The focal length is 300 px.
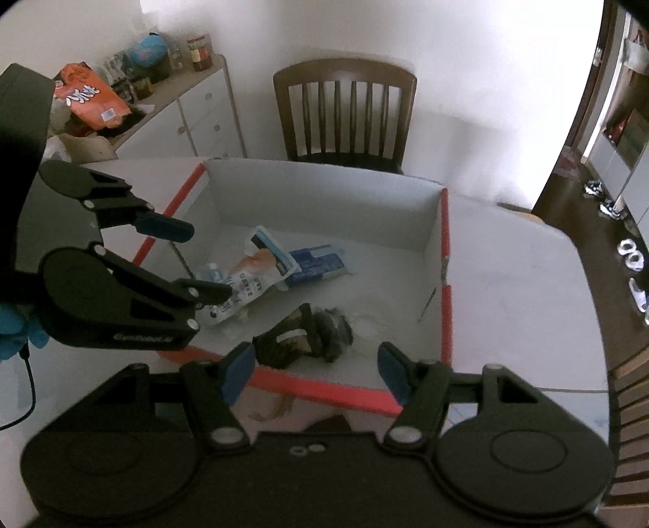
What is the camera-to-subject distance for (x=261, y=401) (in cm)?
27.4

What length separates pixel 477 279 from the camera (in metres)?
0.339

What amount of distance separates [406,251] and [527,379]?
0.217 metres

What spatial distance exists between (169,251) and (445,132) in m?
1.009

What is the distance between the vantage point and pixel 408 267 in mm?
353

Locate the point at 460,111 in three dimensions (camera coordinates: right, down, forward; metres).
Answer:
(0.487, -0.564, 0.838)

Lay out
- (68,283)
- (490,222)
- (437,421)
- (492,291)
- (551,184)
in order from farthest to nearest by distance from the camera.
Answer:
(551,184)
(490,222)
(492,291)
(68,283)
(437,421)

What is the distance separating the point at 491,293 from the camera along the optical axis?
327mm

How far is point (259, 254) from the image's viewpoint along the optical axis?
32.0 cm

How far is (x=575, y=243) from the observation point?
4.263 feet

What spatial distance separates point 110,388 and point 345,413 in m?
0.236

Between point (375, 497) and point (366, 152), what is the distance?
1.121 meters

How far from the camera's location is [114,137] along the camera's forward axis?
0.579 m

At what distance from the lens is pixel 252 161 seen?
1.019 ft

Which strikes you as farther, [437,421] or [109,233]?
[109,233]

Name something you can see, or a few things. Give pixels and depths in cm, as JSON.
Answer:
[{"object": "white cabinet", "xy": [195, 118], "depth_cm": 83.8}, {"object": "white snack pouch", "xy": [252, 276], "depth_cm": 31.3}, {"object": "blue packet", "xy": [316, 266], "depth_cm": 33.3}, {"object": "orange snack bag", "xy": [91, 100], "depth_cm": 47.1}, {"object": "dark packet", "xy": [308, 337], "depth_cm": 26.8}]

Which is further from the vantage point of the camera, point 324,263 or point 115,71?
point 115,71

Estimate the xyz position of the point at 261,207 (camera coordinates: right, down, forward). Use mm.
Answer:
(-70, -87, 365)
